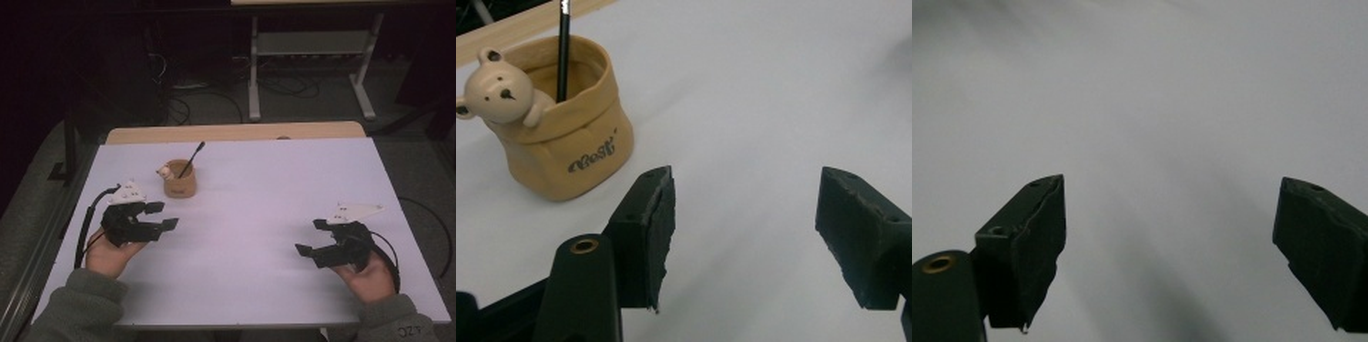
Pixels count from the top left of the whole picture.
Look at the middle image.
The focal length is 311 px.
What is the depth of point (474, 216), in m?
0.209
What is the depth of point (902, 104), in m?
0.289
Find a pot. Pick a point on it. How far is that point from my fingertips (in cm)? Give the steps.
Where the fingertips would meet: pixel (746, 191), depth ~ 11.4 cm
Pot: pixel (560, 128), depth ~ 17.1 cm
Forward = object depth - fingertip depth = 17.1 - 11.4 = 5.7 cm
Right of the fingertips ~ -9.8 cm
Down from the fingertips ~ -3.1 cm
Distance = sqrt(forward**2 + right**2 + down**2) = sqrt(5.7**2 + (-9.8)**2 + (-3.1)**2) = 11.8 cm
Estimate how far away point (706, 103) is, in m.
0.279
